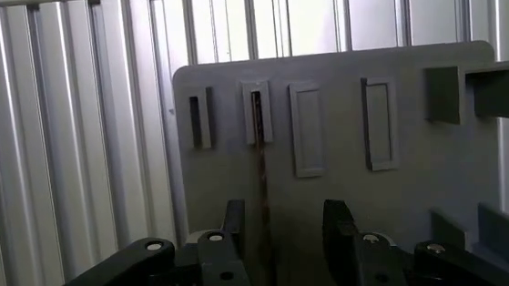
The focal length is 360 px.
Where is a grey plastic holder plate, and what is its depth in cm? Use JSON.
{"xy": [361, 128], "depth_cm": 23.0}
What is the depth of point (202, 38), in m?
0.233
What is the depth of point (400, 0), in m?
0.234
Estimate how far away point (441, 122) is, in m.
0.231
